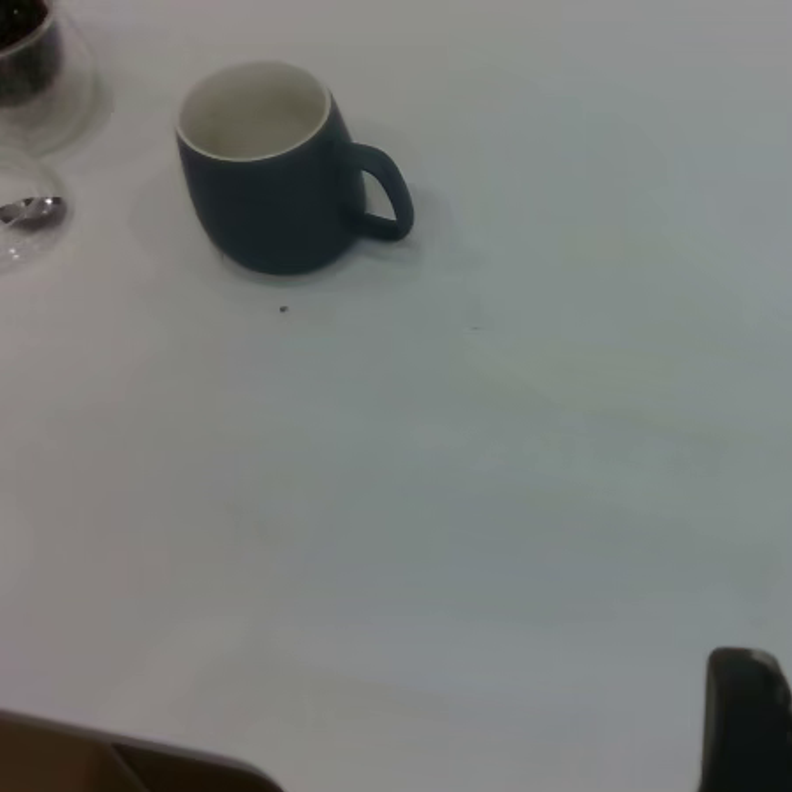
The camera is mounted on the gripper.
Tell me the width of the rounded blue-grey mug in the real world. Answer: 8.8 centimetres.
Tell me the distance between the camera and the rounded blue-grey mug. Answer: 53.7 centimetres.
